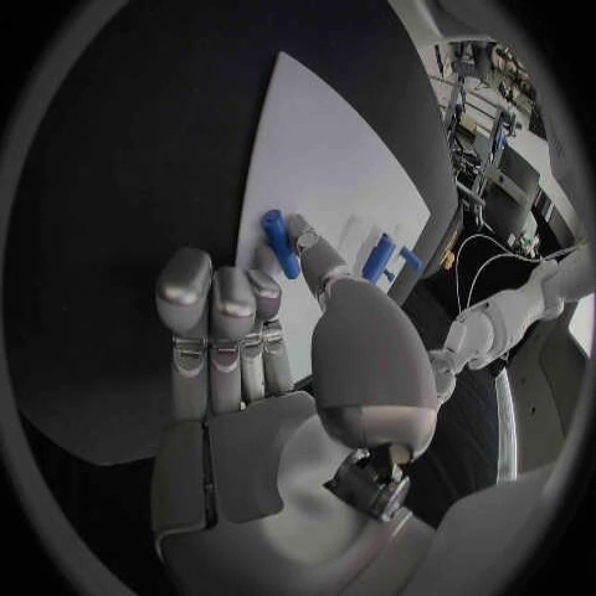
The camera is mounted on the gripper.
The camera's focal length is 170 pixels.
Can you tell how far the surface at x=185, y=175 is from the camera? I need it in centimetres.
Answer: ~7.4 centimetres
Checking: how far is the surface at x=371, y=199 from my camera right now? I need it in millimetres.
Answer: ~156 millimetres
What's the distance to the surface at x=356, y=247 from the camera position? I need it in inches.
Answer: ~7.5 inches
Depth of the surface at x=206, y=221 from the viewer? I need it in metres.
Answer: ~0.097 metres
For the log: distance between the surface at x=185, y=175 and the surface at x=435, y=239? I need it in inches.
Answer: ~25.5 inches
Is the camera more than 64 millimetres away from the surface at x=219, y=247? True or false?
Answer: true
